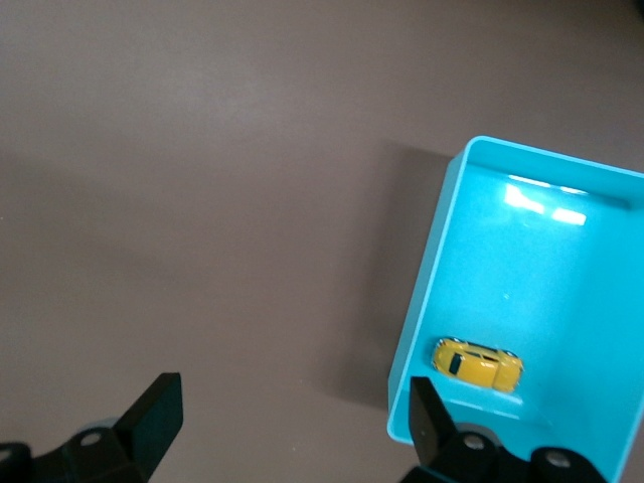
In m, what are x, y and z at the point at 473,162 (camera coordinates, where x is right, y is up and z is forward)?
(0.172, 0.093, 0.447)

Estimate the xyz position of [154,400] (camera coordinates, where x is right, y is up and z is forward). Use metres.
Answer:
(-0.055, -0.051, 0.126)

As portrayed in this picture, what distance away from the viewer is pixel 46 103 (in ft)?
1.605

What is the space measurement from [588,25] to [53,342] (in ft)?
2.553

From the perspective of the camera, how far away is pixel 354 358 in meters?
0.503

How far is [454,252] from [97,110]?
1.573 ft

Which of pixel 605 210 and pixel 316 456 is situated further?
pixel 316 456

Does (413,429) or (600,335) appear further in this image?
(600,335)

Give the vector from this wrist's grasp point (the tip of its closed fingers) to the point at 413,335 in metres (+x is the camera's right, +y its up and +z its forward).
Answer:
(0.101, -0.034, 0.231)

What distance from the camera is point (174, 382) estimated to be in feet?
0.471

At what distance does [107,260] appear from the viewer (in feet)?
1.667

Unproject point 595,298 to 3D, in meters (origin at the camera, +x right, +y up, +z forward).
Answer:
(0.318, -0.065, 0.453)

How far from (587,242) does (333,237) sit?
30.4 centimetres

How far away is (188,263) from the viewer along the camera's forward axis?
0.502 m

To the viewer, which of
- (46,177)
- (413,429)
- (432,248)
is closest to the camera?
(413,429)

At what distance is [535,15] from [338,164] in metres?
0.283

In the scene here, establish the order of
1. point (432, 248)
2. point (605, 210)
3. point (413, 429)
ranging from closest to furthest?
point (413, 429) → point (432, 248) → point (605, 210)

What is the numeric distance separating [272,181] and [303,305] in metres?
0.161

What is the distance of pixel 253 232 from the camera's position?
0.492 metres

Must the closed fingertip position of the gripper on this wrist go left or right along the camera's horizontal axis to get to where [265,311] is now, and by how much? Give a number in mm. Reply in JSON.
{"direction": "left", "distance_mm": 66}

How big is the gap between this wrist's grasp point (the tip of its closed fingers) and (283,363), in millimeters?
362

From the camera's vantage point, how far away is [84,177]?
0.497m

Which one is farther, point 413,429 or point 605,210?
point 605,210

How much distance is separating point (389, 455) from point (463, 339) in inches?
7.33

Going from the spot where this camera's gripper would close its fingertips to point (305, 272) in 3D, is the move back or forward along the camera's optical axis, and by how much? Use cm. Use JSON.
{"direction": "forward", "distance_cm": 33.0}

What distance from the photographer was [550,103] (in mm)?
454

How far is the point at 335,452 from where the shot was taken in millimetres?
519
